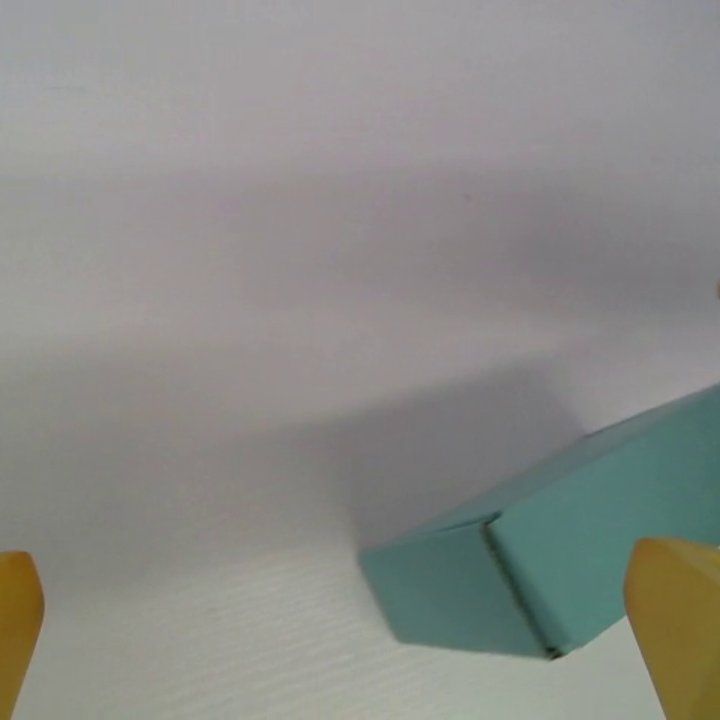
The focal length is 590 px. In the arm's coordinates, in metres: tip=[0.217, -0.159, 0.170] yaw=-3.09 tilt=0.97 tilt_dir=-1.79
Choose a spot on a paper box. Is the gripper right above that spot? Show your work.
Paper box: pixel (516, 573)
Where the gripper would land: (176, 621)
Error right in the image ~ 0.074 m
Error up in the image ~ 0.008 m
Image right, in the arm's axes = (cos(yaw), sin(yaw)) = (cos(-3.09), sin(-3.09)) = (-0.999, -0.052)
Image up, in the arm's axes = (-sin(yaw), cos(yaw)) = (0.052, -0.999)
Move = error right * image right + error up * image up = 0.074 * (-0.999, -0.052) + 0.008 * (0.052, -0.999) = (-0.074, -0.012) m
New position = tip + move = (0.217, -0.159) + (-0.074, -0.012) = (0.143, -0.171) m
Distance to move = sqrt((-0.074)**2 + (-0.012)**2) = 0.075 m
Lined up (within 0.02 m)? 0.075 >= 0.02, so no
